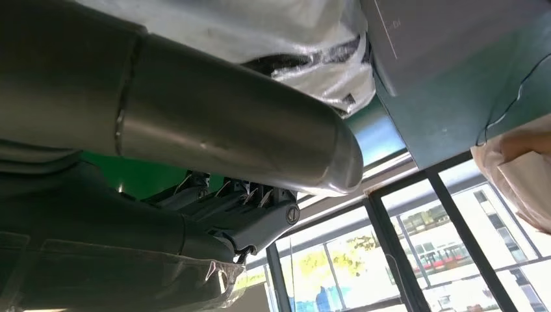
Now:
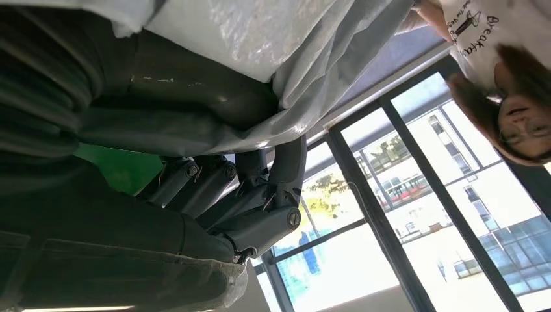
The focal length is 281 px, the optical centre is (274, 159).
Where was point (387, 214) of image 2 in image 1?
[425, 293]
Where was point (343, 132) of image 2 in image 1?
[383, 198]
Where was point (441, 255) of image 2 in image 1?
out of view
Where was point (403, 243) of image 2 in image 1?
out of view
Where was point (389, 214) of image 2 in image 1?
[426, 292]
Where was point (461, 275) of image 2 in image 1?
out of view
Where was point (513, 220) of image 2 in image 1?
out of view
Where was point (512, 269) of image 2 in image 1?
out of view
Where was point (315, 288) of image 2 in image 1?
out of view
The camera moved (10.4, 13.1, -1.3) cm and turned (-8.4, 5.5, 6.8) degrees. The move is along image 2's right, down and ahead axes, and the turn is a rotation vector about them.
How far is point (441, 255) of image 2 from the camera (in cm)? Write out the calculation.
Same point in image 1: out of view, so can't triangulate
Estimated depth ≈ 264.0 cm
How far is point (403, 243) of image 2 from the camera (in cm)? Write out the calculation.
Same point in image 1: out of view, so can't triangulate
Estimated depth ≈ 280.9 cm
